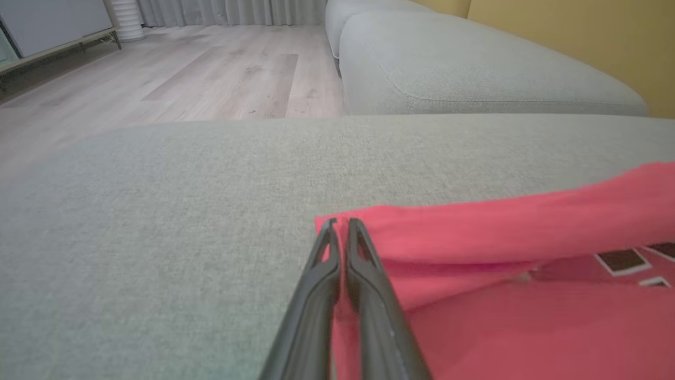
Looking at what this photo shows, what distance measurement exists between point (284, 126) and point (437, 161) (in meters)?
0.16

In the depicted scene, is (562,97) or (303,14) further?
(303,14)

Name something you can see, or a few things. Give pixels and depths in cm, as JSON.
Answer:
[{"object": "yellow wall", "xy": [585, 32], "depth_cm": 70.2}]

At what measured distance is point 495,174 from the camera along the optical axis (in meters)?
0.20

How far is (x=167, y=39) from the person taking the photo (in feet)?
8.10

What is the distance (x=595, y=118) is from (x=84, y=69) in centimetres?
252.3

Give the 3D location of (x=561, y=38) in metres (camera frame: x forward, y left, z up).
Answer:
(0.778, -0.658, 0.446)

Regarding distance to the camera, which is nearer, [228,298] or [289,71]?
[228,298]

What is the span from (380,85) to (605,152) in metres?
0.43

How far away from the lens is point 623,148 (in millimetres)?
236

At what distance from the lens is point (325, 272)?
0.246ft

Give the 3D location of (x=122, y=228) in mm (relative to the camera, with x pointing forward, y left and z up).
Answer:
(165, 133, -24)

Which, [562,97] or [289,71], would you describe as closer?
[562,97]

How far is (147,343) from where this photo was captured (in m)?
0.11

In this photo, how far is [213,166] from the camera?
0.22 metres

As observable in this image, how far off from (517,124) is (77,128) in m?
1.49

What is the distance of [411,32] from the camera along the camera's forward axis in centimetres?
79.0

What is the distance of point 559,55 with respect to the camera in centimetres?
66.0
